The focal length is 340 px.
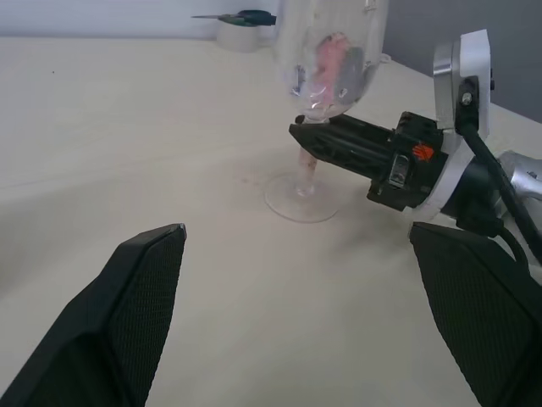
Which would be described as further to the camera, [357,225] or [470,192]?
[357,225]

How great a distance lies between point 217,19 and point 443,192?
0.609m

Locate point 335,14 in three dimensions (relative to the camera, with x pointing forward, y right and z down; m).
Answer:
(0.176, 0.035, -0.101)

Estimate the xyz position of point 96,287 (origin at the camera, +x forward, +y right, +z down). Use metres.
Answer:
(0.066, -0.034, 0.016)

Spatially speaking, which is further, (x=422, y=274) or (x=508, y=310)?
(x=422, y=274)

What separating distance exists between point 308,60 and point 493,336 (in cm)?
17.1

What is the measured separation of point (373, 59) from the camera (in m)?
0.193

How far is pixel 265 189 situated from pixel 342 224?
7.3cm

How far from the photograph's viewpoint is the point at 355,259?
0.241 m

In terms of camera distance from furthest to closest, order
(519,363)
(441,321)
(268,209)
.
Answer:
(268,209) → (441,321) → (519,363)

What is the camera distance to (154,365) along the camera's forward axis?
0.076m

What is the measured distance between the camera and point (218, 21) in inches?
25.04

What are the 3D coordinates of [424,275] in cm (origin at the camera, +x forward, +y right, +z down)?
(9.5, 4.4, 2.0)

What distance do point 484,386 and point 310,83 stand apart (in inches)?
6.88

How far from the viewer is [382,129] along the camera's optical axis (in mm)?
229

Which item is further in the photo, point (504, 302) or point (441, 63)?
point (441, 63)

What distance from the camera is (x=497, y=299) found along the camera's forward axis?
2.59 inches

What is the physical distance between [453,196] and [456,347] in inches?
5.79

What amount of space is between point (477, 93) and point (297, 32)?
99 millimetres

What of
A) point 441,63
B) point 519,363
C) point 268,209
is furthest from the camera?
point 268,209

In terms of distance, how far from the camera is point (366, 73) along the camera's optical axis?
0.197 meters

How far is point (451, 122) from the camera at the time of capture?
7.22 inches

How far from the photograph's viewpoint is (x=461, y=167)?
0.630 feet
